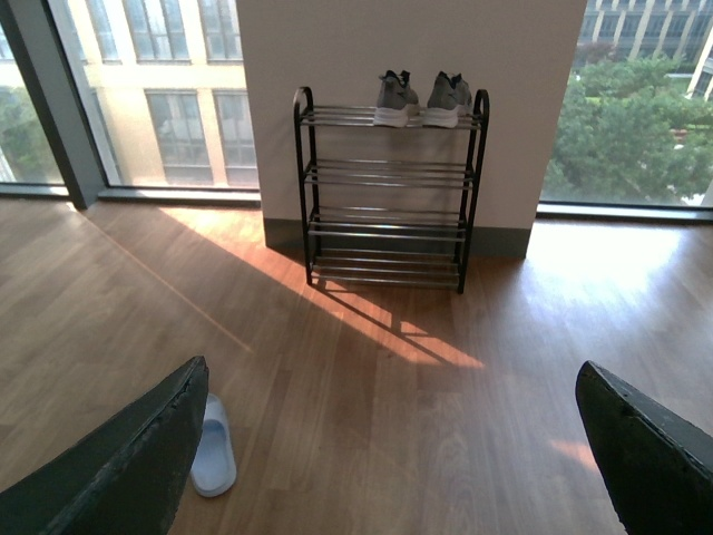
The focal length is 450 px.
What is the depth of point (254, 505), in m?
0.81
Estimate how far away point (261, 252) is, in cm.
154.9
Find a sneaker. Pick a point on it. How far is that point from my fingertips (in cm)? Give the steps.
Where the fingertips would meet: pixel (391, 372), depth ≈ 10.0 cm
Sneaker: pixel (397, 105), depth ≈ 115.6 cm
Forward = object depth − fingertip depth = 115.6 − 10.0 = 105.6 cm
Right of the fingertips ≈ 9.7 cm
Down from the fingertips ≈ -46.0 cm
Distance = √(forward² + right² + down²) = √(105.6² + 9.7² + (-46.0)²) = 115.6 cm
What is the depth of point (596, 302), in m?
1.29
